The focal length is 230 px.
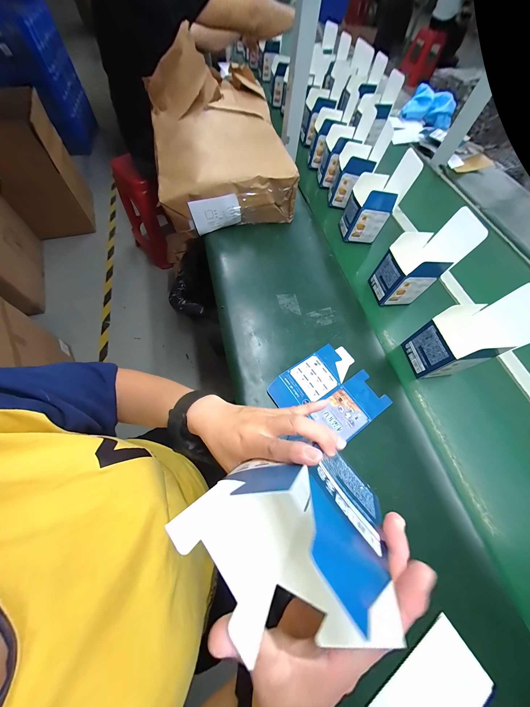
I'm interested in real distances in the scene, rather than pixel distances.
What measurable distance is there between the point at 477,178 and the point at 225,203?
92.7 centimetres

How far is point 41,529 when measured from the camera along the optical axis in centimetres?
15.9

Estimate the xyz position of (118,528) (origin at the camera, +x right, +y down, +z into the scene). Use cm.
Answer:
(-12.3, 14.7, 19.1)

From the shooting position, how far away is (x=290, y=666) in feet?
0.45

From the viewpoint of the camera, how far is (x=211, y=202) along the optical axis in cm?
51.9

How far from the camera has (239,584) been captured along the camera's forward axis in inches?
5.74

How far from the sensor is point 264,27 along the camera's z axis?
74.8cm

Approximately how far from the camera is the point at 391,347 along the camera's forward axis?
0.48m

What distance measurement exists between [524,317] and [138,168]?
1564mm

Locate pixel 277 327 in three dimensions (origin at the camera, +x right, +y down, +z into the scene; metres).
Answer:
(0.025, -0.053, 0.476)

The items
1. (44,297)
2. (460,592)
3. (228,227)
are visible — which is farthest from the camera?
(44,297)

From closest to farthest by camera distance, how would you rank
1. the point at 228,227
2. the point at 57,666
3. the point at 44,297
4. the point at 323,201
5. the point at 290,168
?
1. the point at 57,666
2. the point at 290,168
3. the point at 228,227
4. the point at 323,201
5. the point at 44,297

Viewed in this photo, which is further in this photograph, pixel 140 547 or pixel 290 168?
pixel 290 168

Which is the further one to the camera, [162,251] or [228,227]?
[162,251]

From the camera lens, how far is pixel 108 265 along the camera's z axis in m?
1.39

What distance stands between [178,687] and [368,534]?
18.1cm

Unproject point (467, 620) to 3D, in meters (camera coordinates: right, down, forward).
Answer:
(0.263, 0.347, 0.296)

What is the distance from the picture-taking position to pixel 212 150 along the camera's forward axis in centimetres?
55.2

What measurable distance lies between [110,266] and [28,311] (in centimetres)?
46.9

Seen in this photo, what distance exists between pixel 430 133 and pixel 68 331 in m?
1.84

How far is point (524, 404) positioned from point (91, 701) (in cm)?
71.4

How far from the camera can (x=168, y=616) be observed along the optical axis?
18.6cm

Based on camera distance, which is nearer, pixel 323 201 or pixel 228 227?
pixel 228 227
